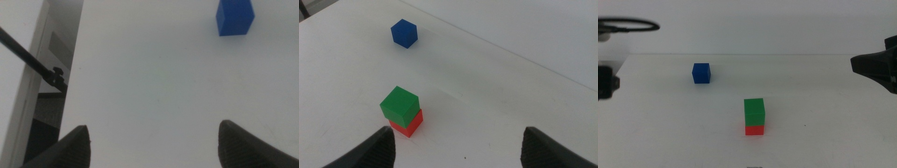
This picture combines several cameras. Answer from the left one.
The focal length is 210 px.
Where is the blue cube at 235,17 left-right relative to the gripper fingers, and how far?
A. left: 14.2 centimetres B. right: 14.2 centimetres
B
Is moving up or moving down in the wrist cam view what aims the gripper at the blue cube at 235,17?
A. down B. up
B
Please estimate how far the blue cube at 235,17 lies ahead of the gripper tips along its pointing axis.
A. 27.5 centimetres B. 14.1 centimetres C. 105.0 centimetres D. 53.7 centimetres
A
